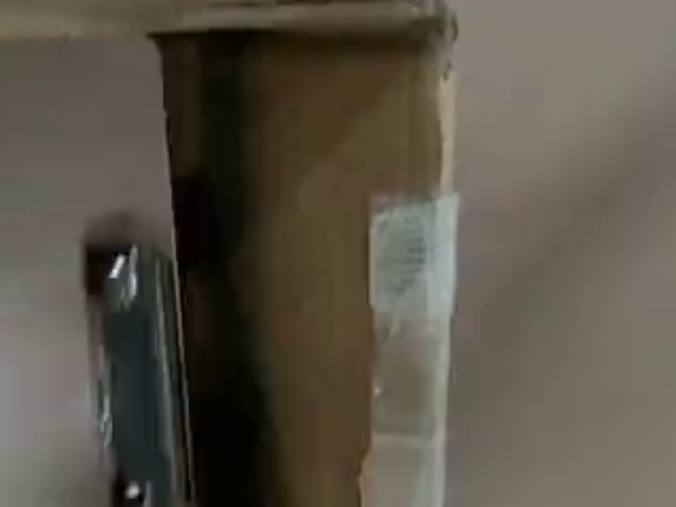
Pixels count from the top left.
Estimate the real-world distance between point x=117, y=287 and point x=100, y=423.
Answer:
Best guess: 4.6 cm.
Estimate the camera's range to point x=100, y=423.
Answer:
That's 25.5 cm.
I'm wondering how far point x=287, y=130 is from point x=365, y=221.
Answer:
~6.2 cm
Check which of point x=287, y=130 and point x=579, y=298 is farther from the camera.
Answer:
That's point x=579, y=298.
For this image, determine the depth of point x=573, y=1.
Answer:
Looks like 38.8 cm.
